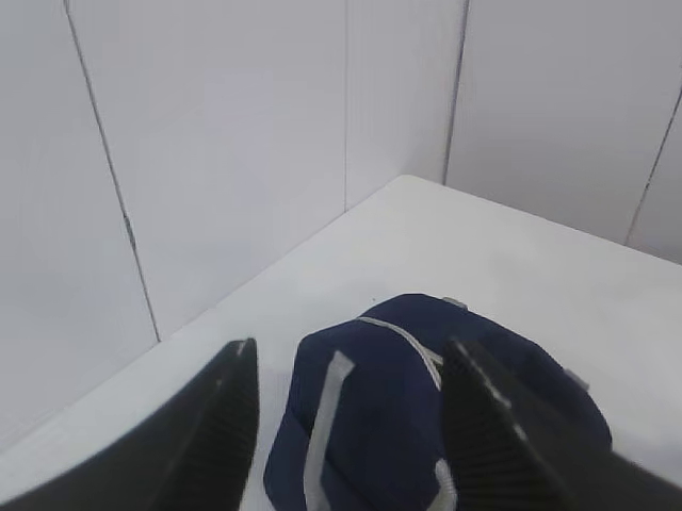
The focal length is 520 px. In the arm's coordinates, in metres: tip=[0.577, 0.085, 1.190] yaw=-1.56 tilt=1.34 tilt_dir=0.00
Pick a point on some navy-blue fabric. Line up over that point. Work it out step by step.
Navy-blue fabric: pixel (385, 449)
Where the gripper would land: below the image
Offset right in the image ~ 0.030 m
Offset up in the image ~ 0.119 m
Image right, in the arm's axes = (cos(yaw), sin(yaw)) = (cos(-1.56), sin(-1.56)) = (0.011, -1.000)
Image up, in the arm's axes = (-sin(yaw), cos(yaw)) = (1.000, 0.011)
Move = offset right * image right + offset up * image up = 0.030 * (0.011, -1.000) + 0.119 * (1.000, 0.011) = (0.119, -0.029) m
Goal = tip + move = (0.577, 0.085) + (0.119, -0.029) = (0.696, 0.056) m
Length of the move = sqrt(0.119**2 + (-0.029)**2) = 0.122 m
Already lined up (within 0.02 m)? 0.122 >= 0.02, so no
